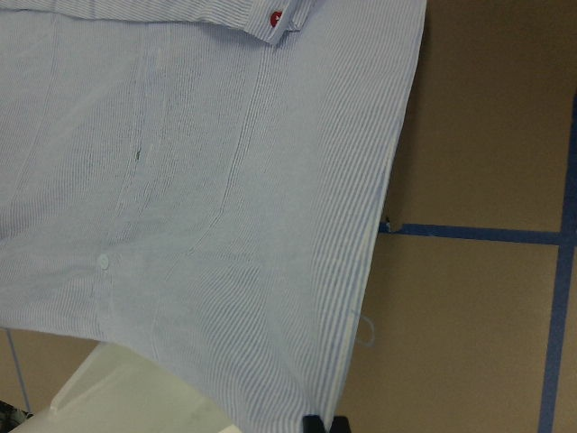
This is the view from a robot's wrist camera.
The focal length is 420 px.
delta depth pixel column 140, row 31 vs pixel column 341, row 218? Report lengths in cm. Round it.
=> 16 centimetres
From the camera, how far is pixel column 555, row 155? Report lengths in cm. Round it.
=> 29 centimetres
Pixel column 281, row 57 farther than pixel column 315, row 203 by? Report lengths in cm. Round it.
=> 8 centimetres
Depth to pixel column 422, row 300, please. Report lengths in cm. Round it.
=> 36 centimetres
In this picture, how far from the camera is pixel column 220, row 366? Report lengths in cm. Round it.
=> 23 centimetres
